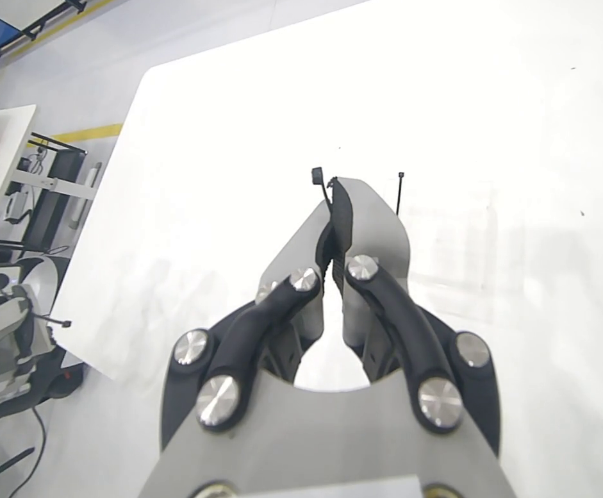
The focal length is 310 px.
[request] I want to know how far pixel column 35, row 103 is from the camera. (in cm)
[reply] 293.0 centimetres
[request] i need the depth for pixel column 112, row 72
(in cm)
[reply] 224.9 centimetres
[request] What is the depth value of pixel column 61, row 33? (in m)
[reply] 2.896 metres
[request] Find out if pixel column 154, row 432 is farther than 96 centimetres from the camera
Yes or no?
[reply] Yes
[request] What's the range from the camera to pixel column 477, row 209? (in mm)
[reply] 248 millimetres
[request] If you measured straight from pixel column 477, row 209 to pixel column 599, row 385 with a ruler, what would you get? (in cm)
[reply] 15.2 centimetres
